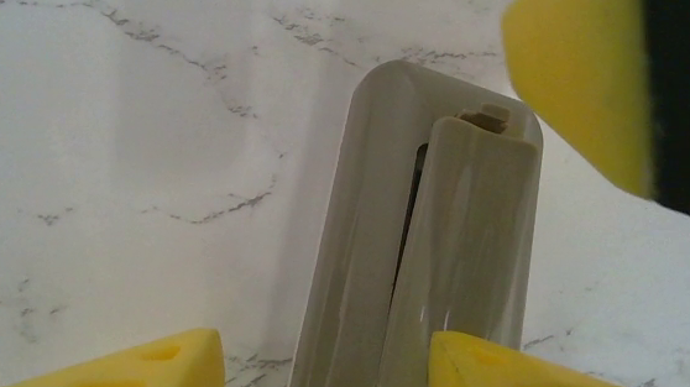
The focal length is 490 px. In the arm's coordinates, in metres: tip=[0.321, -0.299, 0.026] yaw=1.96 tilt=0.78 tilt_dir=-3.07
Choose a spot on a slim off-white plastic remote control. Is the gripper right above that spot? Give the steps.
Slim off-white plastic remote control: pixel (354, 220)
Spot straight below the gripper: (326, 356)
Gap right in the image ≈ 0.006 m
Gap up in the image ≈ 0.027 m
Image right, in the arm's axes = (cos(yaw), sin(yaw)) = (cos(1.96), sin(1.96)) = (-0.379, 0.925)
Image up, in the arm's axes = (-sin(yaw), cos(yaw)) = (-0.925, -0.379)
Move = gap right · image right + gap up · image up = 0.006 · (-0.379, 0.925) + 0.027 · (-0.925, -0.379) = (-0.027, -0.005) m
Target = tip + move = (0.321, -0.299) + (-0.027, -0.005) = (0.294, -0.304) m
Distance to move = √((-0.027)² + (-0.005)²) = 0.027 m
Lined up (within 0.02 m)? 0.027 ≥ 0.02, so no
